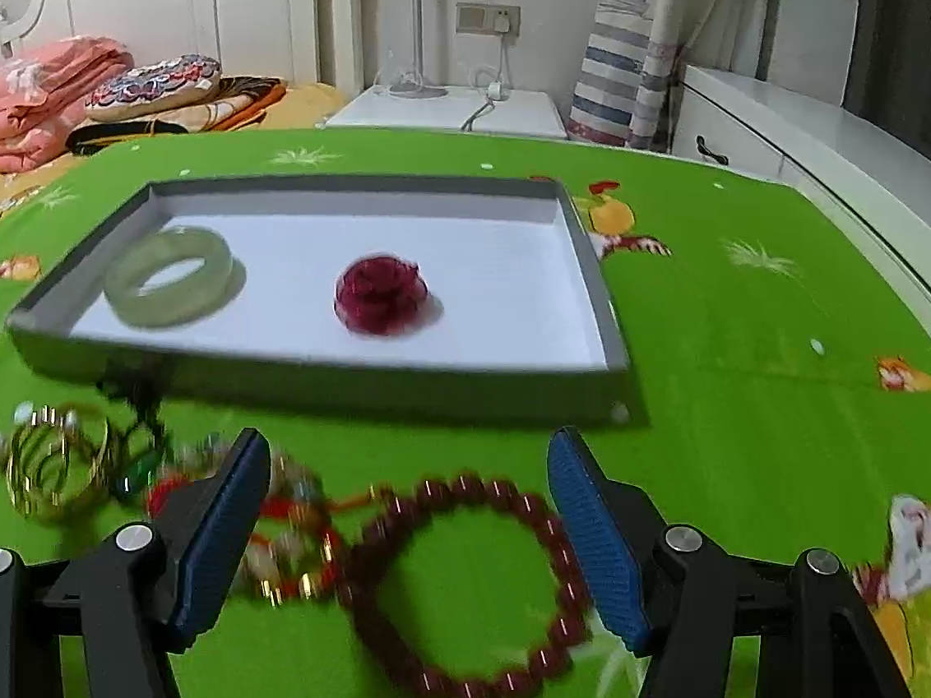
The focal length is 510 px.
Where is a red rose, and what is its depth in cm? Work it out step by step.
Pixel: (379, 293)
Edges: (335, 295), (427, 295)
Size in pixels = 427 - 335 = 92 px
Physical size ≈ 4.4 cm
Distance from the camera = focal length · physical size / size in pixels = 510 · 4.4 / 92 = 24.4 cm
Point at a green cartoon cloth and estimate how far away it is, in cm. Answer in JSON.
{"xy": [776, 427], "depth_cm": 18.2}
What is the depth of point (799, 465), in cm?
16.4
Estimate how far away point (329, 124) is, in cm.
107.7
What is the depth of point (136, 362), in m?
0.197
